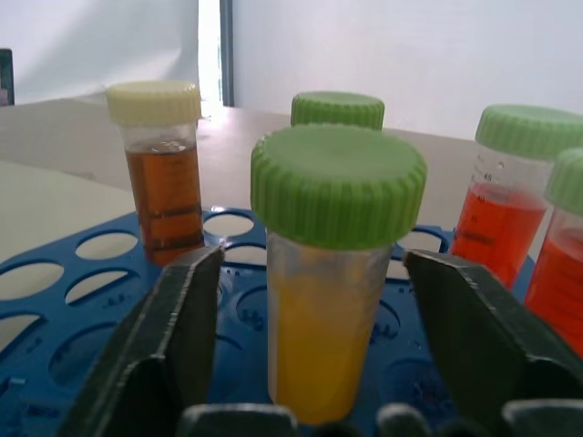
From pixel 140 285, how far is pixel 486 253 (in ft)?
0.47

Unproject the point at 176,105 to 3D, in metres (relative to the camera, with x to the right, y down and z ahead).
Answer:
(-0.043, -0.044, 0.140)

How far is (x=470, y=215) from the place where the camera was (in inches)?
5.72

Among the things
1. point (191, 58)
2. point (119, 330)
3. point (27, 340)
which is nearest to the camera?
point (119, 330)

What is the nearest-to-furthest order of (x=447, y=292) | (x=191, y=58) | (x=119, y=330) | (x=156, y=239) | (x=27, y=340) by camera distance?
1. (x=119, y=330)
2. (x=447, y=292)
3. (x=27, y=340)
4. (x=156, y=239)
5. (x=191, y=58)

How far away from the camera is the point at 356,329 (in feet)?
0.28

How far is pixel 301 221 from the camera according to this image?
0.07m

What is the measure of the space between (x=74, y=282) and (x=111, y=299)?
0.02m

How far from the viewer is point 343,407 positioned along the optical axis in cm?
10.1

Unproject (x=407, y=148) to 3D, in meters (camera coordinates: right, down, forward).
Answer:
(0.028, -0.016, 0.082)

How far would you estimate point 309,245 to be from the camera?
73mm

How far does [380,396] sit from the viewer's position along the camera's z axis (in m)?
0.11

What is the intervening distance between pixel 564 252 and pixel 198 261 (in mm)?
84

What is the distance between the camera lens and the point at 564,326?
0.287ft

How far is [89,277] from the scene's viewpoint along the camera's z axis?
0.16 metres

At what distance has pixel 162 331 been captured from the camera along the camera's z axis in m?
0.06

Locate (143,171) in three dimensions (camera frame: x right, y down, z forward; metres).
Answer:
(-0.058, -0.019, 0.148)

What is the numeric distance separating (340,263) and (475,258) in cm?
10.0

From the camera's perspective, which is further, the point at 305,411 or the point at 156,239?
the point at 156,239

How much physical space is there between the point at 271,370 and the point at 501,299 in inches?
2.49

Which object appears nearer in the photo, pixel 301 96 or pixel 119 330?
pixel 119 330

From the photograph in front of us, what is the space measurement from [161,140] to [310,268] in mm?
94

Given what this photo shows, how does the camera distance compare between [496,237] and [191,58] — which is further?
[191,58]
